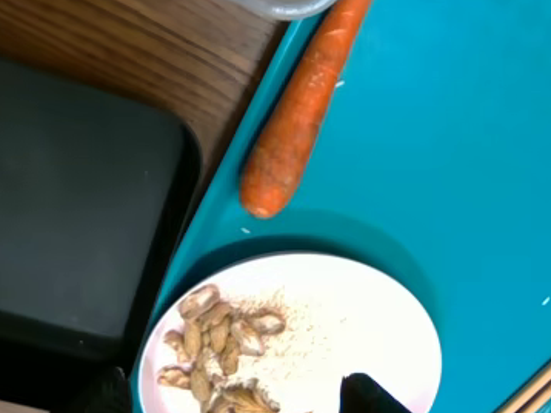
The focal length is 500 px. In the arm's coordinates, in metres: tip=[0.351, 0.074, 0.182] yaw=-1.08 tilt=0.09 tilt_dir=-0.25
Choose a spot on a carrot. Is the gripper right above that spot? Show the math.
Carrot: pixel (285, 144)
Spot straight below the gripper: (214, 146)
Gap right in the picture ≈ 0.034 m
Gap up in the picture ≈ 0.008 m
Picture right, in the arm's axes = (cos(yaw), sin(yaw)) = (cos(-1.08), sin(-1.08)) = (0.471, -0.882)
Picture up, in the arm's axes = (-sin(yaw), cos(yaw)) = (0.882, 0.471)
Move = gap right · picture right + gap up · picture up = 0.034 · (0.471, -0.882) + 0.008 · (0.882, 0.471) = (0.023, -0.026) m
Target = tip + move = (0.351, 0.074) + (0.023, -0.026) = (0.374, 0.048) m
Length of the move = √(0.023² + (-0.026)²) = 0.035 m
Lined up (within 0.02 m)? 0.035 ≥ 0.02, so no
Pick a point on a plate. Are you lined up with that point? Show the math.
Plate: pixel (363, 327)
Spot straight below the gripper: (214, 146)
Gap right in the picture ≈ 0.090 m
Gap up in the picture ≈ -0.111 m
Picture right, in the arm's axes = (cos(yaw), sin(yaw)) = (cos(-1.08), sin(-1.08)) = (0.471, -0.882)
Picture up, in the arm's axes = (-sin(yaw), cos(yaw)) = (0.882, 0.471)
Move = gap right · picture right + gap up · picture up = 0.090 · (0.471, -0.882) + (-0.111) · (0.882, 0.471) = (-0.056, -0.132) m
Target = tip + move = (0.351, 0.074) + (-0.056, -0.132) = (0.295, -0.058) m
Length of the move = √((-0.056)² + (-0.132)²) = 0.143 m
Lined up (within 0.02 m)? 0.143 ≥ 0.02, so no
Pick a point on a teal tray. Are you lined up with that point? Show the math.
Teal tray: pixel (517, 170)
Spot straight below the gripper: (214, 146)
Gap right in the picture ≈ 0.169 m
Gap up in the picture ≈ -0.012 m
Picture right, in the arm's axes = (cos(yaw), sin(yaw)) = (cos(-1.08), sin(-1.08)) = (0.471, -0.882)
Picture up, in the arm's axes = (-sin(yaw), cos(yaw)) = (0.882, 0.471)
Move = gap right · picture right + gap up · picture up = 0.169 · (0.471, -0.882) + (-0.012) · (0.882, 0.471) = (0.069, -0.155) m
Target = tip + move = (0.351, 0.074) + (0.069, -0.155) = (0.420, -0.081) m
Length of the move = √(0.069² + (-0.155)²) = 0.170 m
Lined up (within 0.02 m)? 0.170 ≥ 0.02, so no
